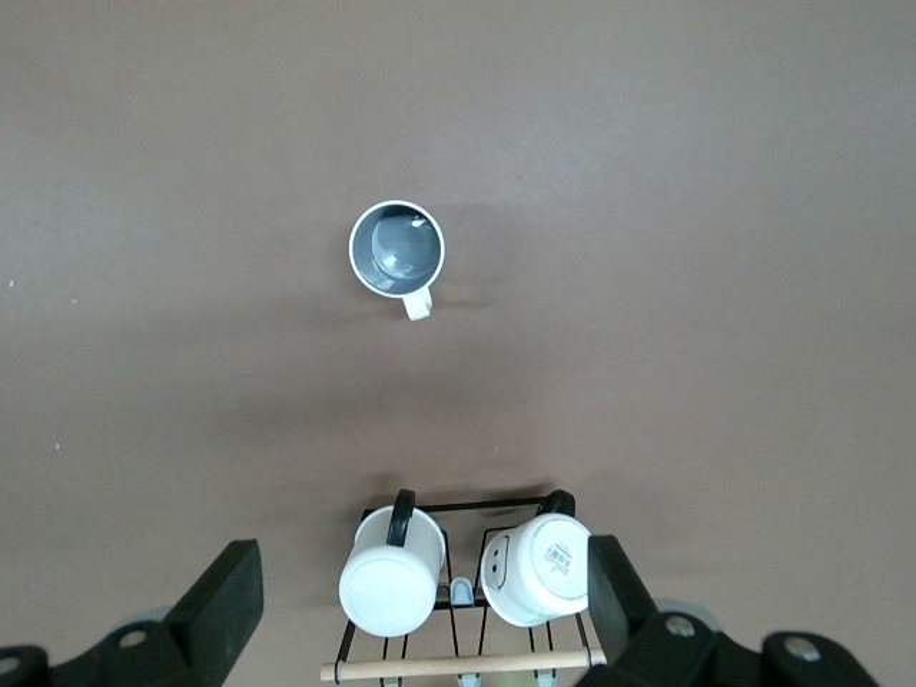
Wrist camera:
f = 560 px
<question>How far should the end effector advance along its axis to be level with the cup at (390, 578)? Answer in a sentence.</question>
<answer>The approach depth from the fingertips to the cup at (390, 578) is about 30.0 centimeters.</answer>
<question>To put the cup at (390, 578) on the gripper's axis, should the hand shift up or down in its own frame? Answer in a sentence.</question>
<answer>In the end effector's frame, the vertical direction toward the cup at (390, 578) is down.</answer>
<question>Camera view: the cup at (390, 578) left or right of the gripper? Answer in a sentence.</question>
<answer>To line up with the cup at (390, 578), the gripper must shift left.</answer>
